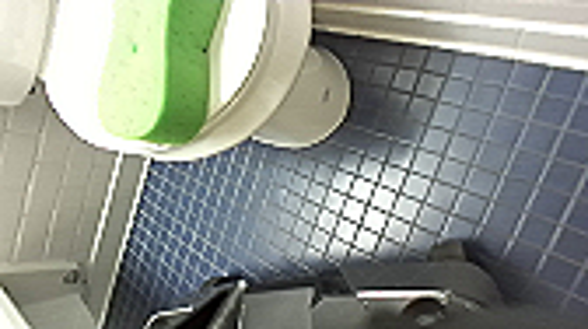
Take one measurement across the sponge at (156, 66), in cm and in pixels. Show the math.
Physical size: about 11.3 cm
Opposite edges: (107, 60), (207, 74)
Size in the image = sqrt((207 - 107)^2 + (74 - 60)^2) = 101 px
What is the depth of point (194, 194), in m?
0.994
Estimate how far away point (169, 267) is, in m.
1.039
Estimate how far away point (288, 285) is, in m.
0.570
